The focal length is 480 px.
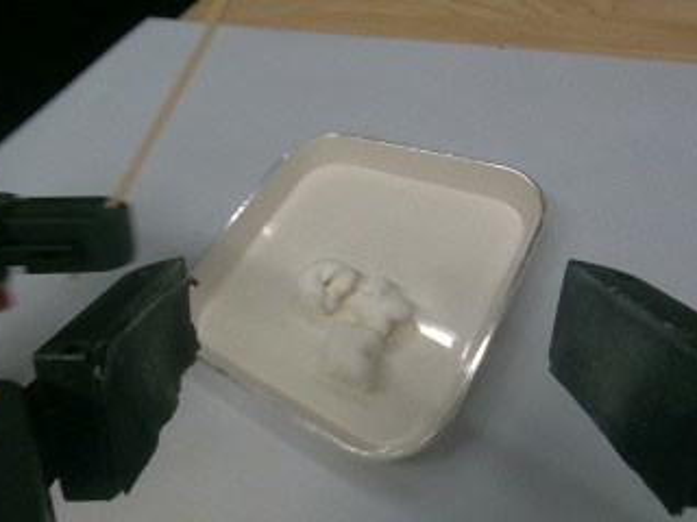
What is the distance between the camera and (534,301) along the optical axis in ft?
0.688

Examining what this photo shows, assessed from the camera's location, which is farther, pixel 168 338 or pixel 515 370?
pixel 515 370

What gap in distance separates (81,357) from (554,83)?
29.9cm

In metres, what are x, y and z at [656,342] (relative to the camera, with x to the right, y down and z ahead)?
(0.045, 0.012, 0.072)

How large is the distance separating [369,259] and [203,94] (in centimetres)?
23.6

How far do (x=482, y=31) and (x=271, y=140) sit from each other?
7.40 inches

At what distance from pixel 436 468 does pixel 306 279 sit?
10.1 cm

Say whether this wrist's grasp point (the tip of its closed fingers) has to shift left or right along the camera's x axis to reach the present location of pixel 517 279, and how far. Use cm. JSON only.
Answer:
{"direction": "right", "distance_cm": 6.6}

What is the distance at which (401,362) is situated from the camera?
20.6 centimetres

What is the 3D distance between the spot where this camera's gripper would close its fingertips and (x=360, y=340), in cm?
9.4

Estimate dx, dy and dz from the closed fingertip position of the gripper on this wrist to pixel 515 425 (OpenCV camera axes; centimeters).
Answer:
(6.0, 5.6, 7.0)

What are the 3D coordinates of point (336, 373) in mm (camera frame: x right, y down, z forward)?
(-5, 47, 199)

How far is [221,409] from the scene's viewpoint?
0.707ft

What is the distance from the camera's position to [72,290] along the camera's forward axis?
0.287 meters

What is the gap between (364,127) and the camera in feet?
1.008

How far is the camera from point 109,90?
0.435 meters

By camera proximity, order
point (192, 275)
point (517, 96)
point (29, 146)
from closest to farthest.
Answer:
point (192, 275) < point (517, 96) < point (29, 146)

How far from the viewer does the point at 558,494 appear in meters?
0.167

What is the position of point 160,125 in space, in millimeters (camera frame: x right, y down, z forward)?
(-153, -110, 375)

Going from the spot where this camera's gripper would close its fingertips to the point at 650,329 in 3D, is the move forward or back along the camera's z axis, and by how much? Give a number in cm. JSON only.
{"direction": "back", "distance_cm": 4.0}

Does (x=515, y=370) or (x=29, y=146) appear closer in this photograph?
(x=515, y=370)

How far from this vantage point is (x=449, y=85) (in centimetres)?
30.9

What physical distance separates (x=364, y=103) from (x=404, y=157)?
0.082m

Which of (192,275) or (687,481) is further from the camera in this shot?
(192,275)

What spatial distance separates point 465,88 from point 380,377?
19.8cm

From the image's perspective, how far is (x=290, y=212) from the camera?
0.278 metres

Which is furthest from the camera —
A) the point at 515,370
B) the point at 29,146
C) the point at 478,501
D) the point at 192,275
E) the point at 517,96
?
the point at 29,146
